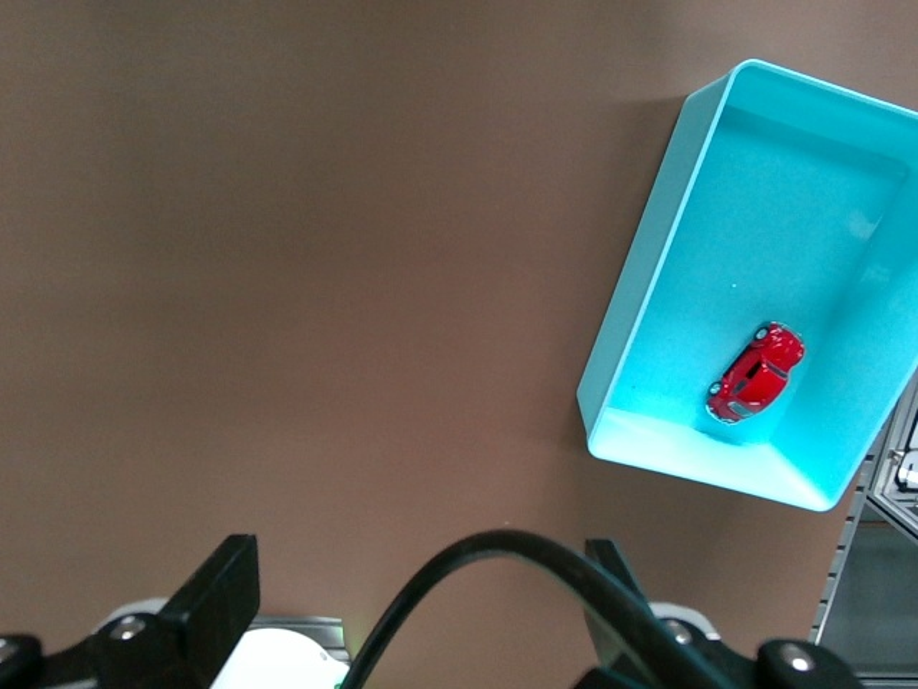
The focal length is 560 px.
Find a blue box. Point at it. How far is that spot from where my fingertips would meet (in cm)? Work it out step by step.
Where the fingertips would meet: pixel (426, 548), depth ~ 16.4 cm
Blue box: pixel (779, 218), depth ~ 50.8 cm
Ahead = object depth - fingertip depth = 50.8 - 16.4 = 34.4 cm
Right of the fingertips ~ 30.3 cm
Down from the fingertips ~ -17.7 cm
Distance = sqrt(ahead**2 + right**2 + down**2) = sqrt(34.4**2 + 30.3**2 + (-17.7)**2) = 49.1 cm
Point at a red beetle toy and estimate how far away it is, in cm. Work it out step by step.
Position in the image: (753, 381)
Edge pixels: (720, 419), (793, 333)
Apparent size = sqrt((793 - 720)**2 + (419 - 333)**2) = 113 px
Physical size ~ 10.8 cm
Distance from the camera = focal length * physical size / apparent size = 560 * 10.8 / 113 = 53.5 cm
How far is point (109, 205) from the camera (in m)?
0.491
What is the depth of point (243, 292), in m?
0.519
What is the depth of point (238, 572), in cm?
13.6
